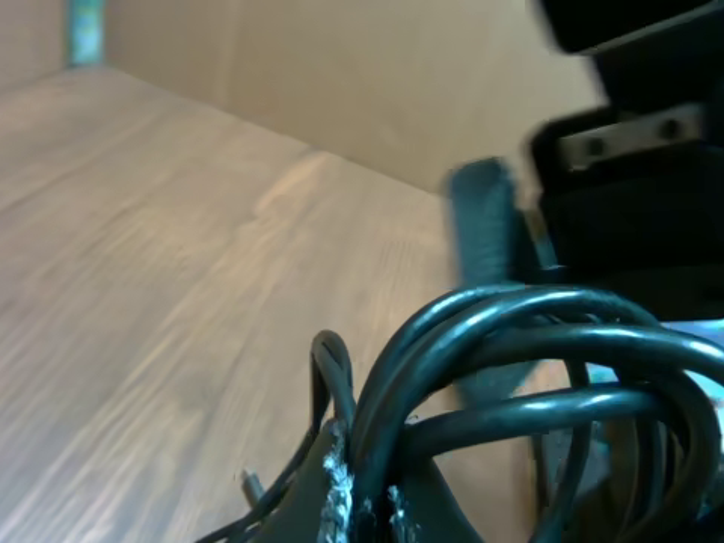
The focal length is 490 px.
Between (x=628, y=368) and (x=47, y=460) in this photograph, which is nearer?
(x=628, y=368)

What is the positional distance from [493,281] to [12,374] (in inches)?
15.36

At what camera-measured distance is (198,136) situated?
727 mm

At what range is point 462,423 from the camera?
0.08 meters

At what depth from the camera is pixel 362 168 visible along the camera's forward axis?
822 millimetres

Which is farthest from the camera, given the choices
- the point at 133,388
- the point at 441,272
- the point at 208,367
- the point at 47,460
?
the point at 441,272

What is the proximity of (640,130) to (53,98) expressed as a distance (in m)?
0.77

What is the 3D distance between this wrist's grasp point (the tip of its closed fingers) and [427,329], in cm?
2.7

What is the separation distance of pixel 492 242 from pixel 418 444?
0.07 meters

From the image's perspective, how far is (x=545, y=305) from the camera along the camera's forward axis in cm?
8.7

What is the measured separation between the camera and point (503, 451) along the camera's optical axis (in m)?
0.46

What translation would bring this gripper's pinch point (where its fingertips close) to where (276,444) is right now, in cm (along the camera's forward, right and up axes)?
(29.8, -7.0, -10.4)

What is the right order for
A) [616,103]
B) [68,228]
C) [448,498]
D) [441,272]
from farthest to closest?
[441,272], [68,228], [616,103], [448,498]

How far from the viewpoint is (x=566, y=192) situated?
0.15 m

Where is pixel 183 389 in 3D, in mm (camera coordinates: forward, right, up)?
(405, -145, -97)

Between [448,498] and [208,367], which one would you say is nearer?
[448,498]

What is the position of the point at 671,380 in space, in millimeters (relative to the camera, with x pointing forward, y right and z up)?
(83, 54, -19)

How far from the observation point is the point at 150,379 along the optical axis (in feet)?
1.32

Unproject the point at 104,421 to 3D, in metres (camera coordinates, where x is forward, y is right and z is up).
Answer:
(0.366, -0.189, -0.111)

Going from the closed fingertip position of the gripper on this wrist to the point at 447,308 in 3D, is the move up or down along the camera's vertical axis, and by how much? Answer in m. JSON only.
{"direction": "up", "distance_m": 0.027}

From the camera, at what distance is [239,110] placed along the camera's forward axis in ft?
2.68

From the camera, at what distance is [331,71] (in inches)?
29.52

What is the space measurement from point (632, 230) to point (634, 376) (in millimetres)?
76

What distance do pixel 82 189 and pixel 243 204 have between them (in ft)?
0.58

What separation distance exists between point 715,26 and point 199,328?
0.43 metres

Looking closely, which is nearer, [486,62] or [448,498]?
[448,498]

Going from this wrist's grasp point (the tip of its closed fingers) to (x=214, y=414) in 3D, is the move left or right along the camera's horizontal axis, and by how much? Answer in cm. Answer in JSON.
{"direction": "left", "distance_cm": 12.0}
